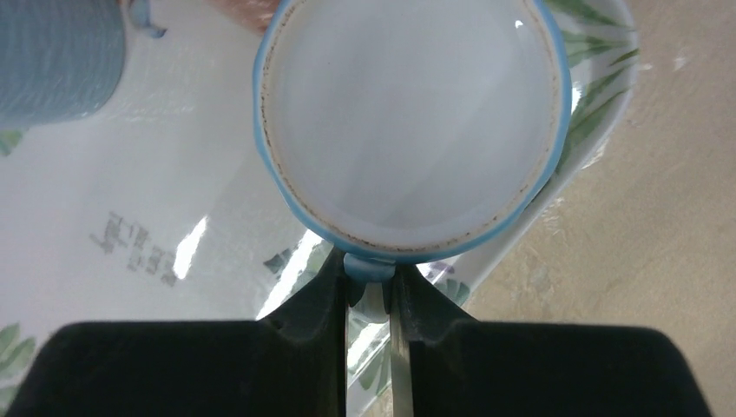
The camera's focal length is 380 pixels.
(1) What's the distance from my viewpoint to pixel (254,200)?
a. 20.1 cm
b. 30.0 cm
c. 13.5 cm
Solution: a. 20.1 cm
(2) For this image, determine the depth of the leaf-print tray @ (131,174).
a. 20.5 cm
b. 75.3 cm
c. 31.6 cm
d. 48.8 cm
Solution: a. 20.5 cm
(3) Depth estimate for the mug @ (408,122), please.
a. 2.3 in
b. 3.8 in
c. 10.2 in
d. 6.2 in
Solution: b. 3.8 in
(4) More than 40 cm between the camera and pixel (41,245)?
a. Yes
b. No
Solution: b. No
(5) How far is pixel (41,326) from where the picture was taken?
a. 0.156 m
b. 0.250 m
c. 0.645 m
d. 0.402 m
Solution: b. 0.250 m
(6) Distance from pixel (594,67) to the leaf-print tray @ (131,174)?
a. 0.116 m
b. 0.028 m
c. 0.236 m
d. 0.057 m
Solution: c. 0.236 m
